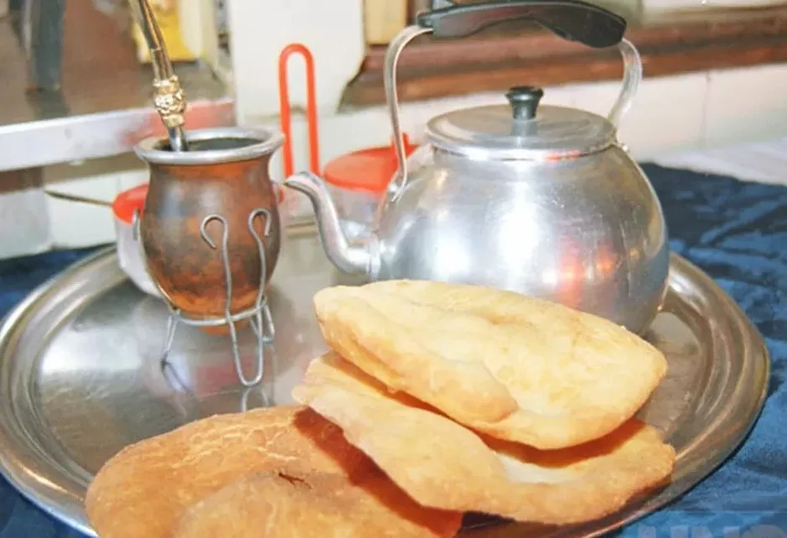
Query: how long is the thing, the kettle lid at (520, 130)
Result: 10.1cm
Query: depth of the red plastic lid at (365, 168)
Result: 81.1cm
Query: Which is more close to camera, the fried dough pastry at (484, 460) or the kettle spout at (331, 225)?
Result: The fried dough pastry
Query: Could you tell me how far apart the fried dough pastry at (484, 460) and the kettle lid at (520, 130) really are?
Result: 20.7cm
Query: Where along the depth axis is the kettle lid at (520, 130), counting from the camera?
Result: 65.6cm
